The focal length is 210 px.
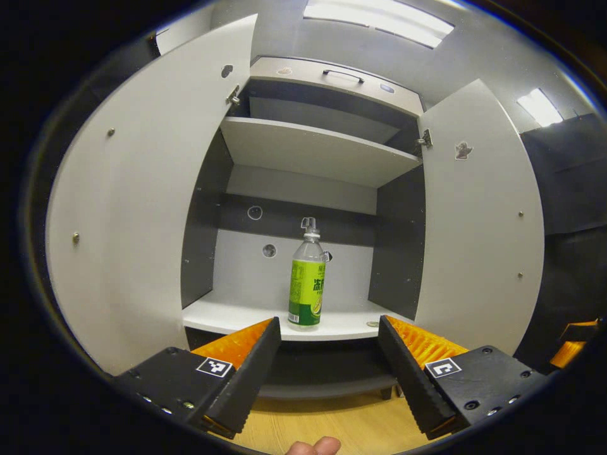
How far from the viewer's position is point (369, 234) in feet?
2.015

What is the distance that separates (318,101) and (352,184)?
31.7cm

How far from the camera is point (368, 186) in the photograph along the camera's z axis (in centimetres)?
62.7

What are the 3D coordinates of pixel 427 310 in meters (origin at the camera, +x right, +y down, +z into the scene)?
(0.241, 0.190, 0.314)

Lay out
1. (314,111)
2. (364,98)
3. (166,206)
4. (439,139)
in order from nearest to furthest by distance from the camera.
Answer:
(166,206)
(439,139)
(364,98)
(314,111)

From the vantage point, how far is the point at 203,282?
17.87 inches

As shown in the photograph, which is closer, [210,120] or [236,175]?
[210,120]

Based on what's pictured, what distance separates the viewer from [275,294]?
22.38 inches

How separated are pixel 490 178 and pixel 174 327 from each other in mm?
559

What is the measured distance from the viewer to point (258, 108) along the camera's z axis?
0.497 meters

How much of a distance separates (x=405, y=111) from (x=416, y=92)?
0.131 m

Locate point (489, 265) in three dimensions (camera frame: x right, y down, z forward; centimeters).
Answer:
(27.5, 6.6, 20.1)

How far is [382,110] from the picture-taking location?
0.435m

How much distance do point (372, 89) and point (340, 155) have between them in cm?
24.6

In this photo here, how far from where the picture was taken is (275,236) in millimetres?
579

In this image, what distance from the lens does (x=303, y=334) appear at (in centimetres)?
30.6
